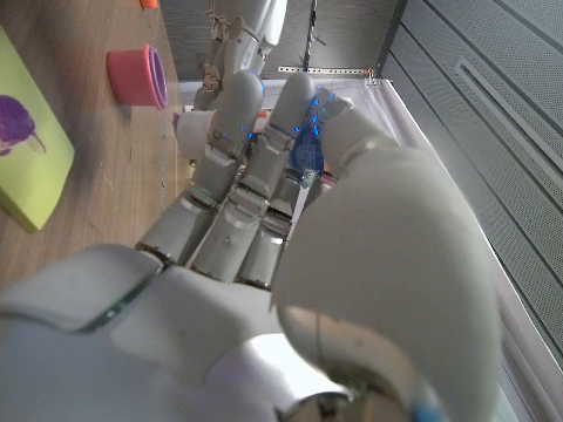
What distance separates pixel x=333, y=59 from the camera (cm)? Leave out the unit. 200.7
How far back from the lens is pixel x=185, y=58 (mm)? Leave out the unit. 1804
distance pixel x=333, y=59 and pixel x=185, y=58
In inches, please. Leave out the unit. 41.2
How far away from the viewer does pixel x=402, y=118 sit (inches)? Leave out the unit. 39.6
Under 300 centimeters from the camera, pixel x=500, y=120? yes
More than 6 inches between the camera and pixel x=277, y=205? no
